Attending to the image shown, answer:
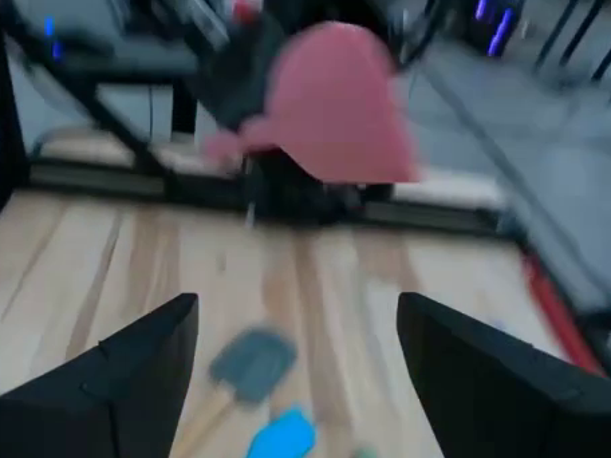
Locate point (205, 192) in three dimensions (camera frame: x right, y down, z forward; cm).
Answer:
(-13.7, -5.0, 58.0)

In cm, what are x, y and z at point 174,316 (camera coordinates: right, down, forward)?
(-2.6, 1.8, 8.4)

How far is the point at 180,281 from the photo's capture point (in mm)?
485

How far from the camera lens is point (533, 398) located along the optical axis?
6.4 centimetres

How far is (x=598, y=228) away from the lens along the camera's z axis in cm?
258.0

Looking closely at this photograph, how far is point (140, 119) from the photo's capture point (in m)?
0.730

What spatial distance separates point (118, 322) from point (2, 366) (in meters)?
0.109

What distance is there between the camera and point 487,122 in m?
3.341

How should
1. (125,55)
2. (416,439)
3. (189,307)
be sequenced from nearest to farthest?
1. (189,307)
2. (416,439)
3. (125,55)

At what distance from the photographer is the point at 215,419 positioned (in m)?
0.379

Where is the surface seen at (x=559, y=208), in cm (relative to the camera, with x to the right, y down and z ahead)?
(144.3, -11.8, 264.4)

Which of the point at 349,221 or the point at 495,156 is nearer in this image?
the point at 349,221

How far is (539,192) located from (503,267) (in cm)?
235.6

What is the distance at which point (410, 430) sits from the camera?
423mm

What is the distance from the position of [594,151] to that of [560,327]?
3.359m

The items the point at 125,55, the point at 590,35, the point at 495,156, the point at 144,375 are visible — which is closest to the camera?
the point at 144,375

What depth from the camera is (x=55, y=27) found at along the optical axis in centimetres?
68.0

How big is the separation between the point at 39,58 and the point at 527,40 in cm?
536.1

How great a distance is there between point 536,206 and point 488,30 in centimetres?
262.9

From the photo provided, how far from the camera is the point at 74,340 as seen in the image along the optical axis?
396mm

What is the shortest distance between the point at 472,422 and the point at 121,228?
1.698 feet

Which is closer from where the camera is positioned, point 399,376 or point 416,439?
point 416,439

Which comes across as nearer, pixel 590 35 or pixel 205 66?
pixel 205 66
